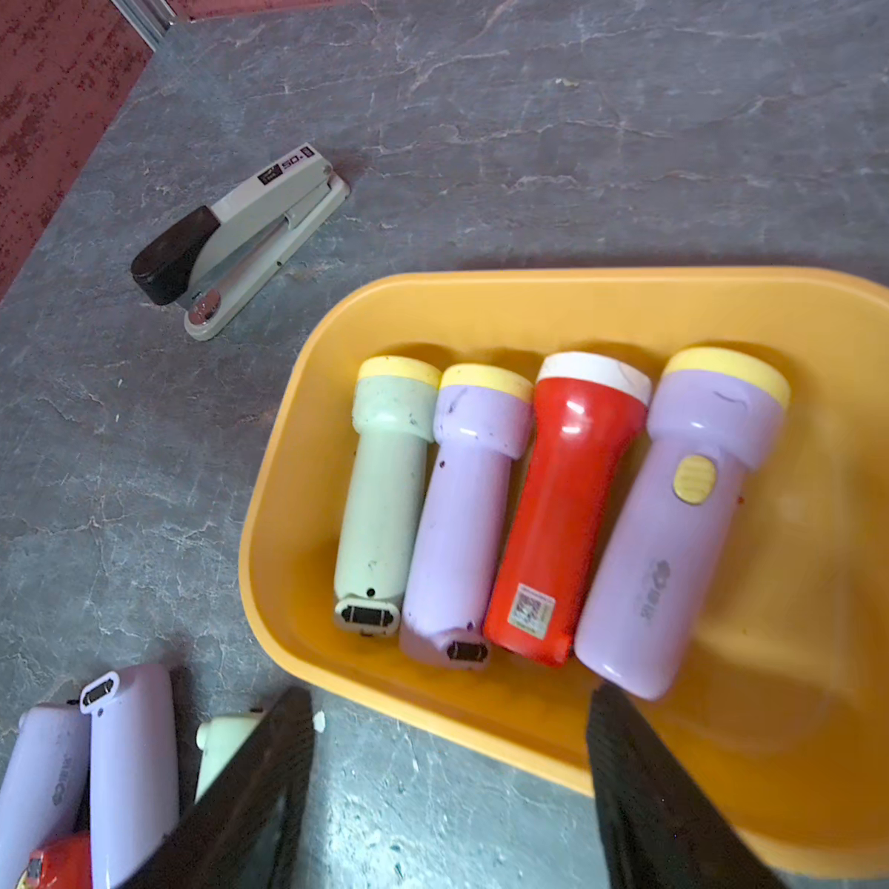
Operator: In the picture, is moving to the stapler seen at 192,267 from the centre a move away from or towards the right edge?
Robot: Away from.
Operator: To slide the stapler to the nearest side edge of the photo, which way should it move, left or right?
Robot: Left.
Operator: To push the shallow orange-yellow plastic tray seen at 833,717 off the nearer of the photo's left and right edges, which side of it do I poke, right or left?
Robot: Left.
